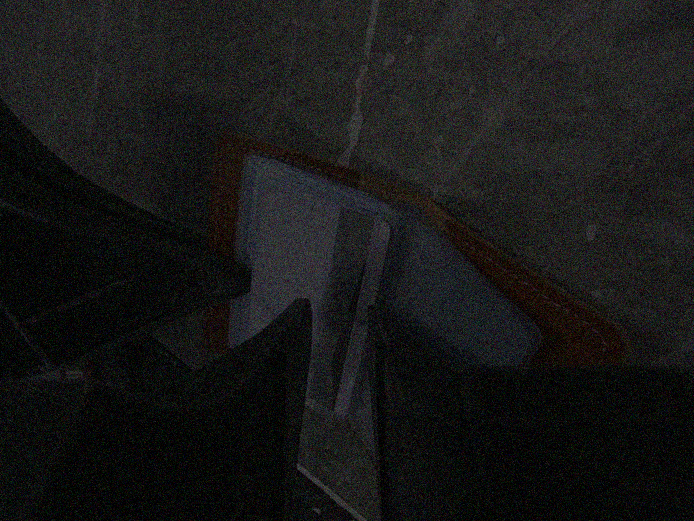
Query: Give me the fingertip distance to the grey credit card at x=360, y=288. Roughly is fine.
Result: 9 millimeters
